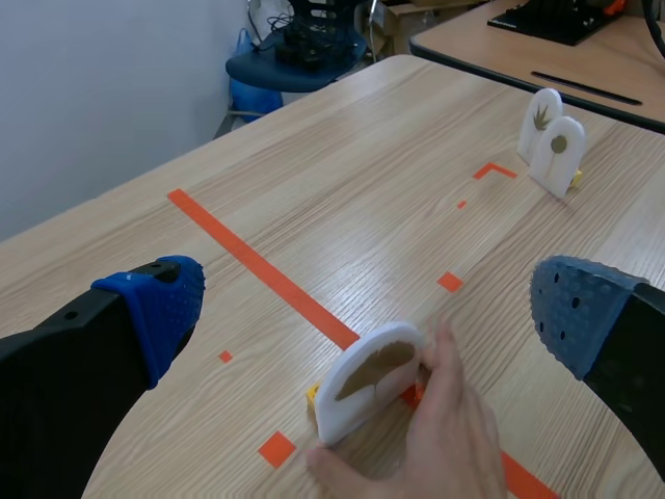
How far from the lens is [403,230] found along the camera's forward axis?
17.39 inches

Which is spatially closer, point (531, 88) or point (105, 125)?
point (531, 88)

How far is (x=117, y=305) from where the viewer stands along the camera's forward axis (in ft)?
0.277

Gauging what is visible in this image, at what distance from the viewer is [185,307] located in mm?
107

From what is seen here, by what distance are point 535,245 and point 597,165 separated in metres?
0.188

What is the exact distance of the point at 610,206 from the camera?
1.519ft

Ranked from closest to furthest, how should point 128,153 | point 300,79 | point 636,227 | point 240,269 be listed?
point 240,269 → point 636,227 → point 128,153 → point 300,79

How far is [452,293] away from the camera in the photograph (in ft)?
1.254

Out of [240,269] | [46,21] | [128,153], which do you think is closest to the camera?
[240,269]

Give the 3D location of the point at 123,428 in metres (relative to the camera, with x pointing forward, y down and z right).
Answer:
(0.303, 0.128, -0.159)

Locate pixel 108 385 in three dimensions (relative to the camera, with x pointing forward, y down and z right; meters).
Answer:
(0.081, 0.026, -0.046)

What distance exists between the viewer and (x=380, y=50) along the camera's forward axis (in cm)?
221.5

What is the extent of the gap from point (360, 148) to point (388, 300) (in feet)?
0.844

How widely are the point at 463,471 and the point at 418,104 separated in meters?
0.547

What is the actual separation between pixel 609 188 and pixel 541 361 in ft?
0.903

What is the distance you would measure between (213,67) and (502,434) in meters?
1.781

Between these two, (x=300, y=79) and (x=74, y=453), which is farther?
(x=300, y=79)

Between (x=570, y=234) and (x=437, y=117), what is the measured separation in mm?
270

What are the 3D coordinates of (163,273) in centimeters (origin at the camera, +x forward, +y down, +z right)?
(10.0, 0.4, -4.2)

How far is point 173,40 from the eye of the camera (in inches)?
53.32

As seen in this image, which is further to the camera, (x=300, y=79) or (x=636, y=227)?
(x=300, y=79)

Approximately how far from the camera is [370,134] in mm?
575

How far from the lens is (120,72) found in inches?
43.68
